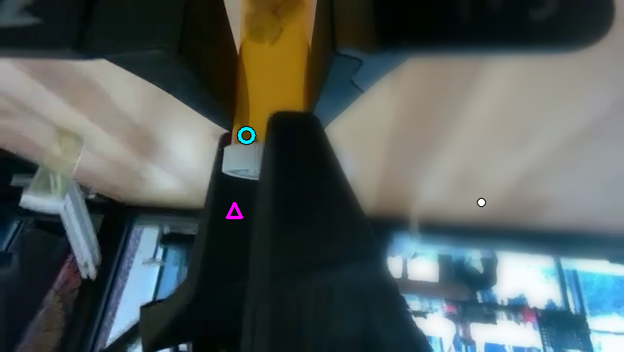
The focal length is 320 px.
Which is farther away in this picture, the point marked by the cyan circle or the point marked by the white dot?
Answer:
The point marked by the white dot is the more distant one.
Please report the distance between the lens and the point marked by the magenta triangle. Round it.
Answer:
Roughly 0.10 metres from the viewpoint.
